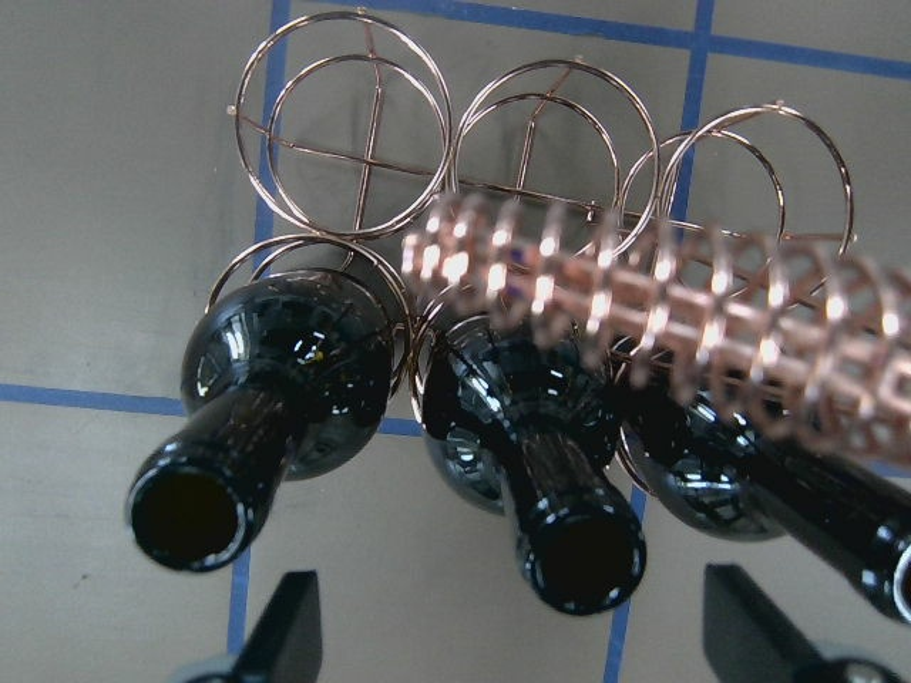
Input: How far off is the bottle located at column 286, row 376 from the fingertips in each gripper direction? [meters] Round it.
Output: 0.06 m left, then 0.04 m up, then 0.04 m forward
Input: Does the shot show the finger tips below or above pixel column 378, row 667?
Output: above
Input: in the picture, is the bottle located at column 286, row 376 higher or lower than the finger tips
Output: higher
